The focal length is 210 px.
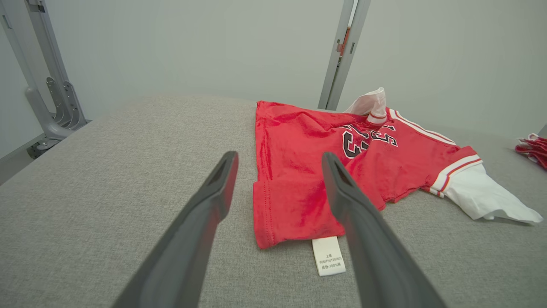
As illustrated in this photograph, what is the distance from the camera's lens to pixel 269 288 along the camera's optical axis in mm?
173

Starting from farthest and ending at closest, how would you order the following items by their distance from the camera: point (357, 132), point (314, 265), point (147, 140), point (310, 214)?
point (357, 132) > point (147, 140) > point (310, 214) > point (314, 265)

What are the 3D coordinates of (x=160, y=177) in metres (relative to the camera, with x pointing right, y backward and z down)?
(-0.138, -0.249, 0.038)

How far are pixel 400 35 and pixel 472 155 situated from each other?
52.9cm

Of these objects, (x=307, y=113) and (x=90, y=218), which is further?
(x=307, y=113)

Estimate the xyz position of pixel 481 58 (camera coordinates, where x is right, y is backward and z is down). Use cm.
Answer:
(75.7, -71.9, -32.1)

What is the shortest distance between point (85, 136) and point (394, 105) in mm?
936

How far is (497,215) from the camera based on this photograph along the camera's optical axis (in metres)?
0.248

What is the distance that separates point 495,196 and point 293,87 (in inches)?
25.35

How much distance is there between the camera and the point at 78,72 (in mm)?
771

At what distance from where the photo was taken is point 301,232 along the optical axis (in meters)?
0.193

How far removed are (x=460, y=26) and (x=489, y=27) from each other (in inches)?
4.19

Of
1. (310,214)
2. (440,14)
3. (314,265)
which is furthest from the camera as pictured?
(440,14)

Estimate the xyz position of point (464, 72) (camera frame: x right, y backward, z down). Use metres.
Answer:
(0.714, -0.748, -0.275)

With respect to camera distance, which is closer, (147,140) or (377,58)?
(147,140)

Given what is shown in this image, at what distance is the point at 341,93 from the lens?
0.802 metres

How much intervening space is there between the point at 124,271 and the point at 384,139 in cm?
35.4

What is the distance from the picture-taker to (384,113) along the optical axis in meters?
0.391

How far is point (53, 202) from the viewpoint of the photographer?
20.7 cm

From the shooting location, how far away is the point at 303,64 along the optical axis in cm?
74.4

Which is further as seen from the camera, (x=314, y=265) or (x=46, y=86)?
(x=46, y=86)

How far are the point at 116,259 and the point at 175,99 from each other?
0.355 m

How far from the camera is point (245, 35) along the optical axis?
698mm
